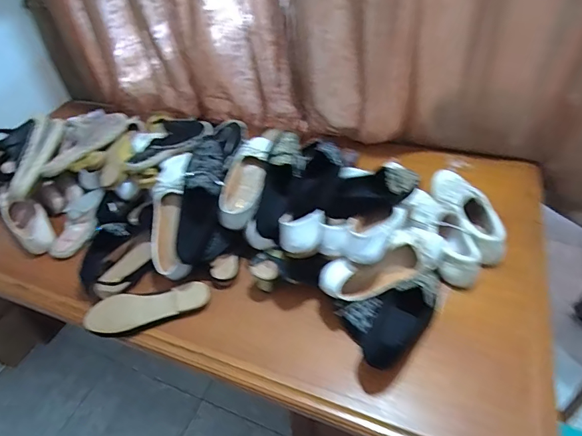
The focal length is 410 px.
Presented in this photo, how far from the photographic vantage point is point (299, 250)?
71.8 cm

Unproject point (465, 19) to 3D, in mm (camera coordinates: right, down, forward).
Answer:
(373, -427, 911)

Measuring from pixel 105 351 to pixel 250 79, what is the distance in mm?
1177

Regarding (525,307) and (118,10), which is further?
(118,10)

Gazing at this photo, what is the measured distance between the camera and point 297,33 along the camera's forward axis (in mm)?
1030

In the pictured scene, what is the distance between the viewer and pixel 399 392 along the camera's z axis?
0.68 metres

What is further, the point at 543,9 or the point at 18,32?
the point at 18,32

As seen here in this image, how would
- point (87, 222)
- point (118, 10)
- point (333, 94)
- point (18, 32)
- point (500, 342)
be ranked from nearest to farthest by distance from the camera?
point (500, 342) < point (87, 222) < point (333, 94) < point (118, 10) < point (18, 32)

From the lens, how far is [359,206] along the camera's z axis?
2.529 ft

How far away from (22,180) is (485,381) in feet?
3.41

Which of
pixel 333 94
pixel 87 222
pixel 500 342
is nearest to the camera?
pixel 500 342

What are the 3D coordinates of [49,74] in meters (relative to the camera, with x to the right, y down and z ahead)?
(-0.961, -0.573, 1.558)

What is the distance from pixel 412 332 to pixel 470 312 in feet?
0.46

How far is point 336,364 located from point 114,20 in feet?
3.88

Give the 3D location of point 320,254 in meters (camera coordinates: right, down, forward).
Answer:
(0.055, 0.070, 0.780)

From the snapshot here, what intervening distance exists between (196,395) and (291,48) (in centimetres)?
116.8

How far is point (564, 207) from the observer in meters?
1.08

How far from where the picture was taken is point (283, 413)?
1.33 metres

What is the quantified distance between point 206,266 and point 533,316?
1.972 ft

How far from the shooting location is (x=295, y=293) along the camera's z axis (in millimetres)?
796

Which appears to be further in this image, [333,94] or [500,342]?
[333,94]

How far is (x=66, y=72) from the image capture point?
1489 millimetres

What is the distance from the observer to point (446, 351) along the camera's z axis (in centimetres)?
70.8
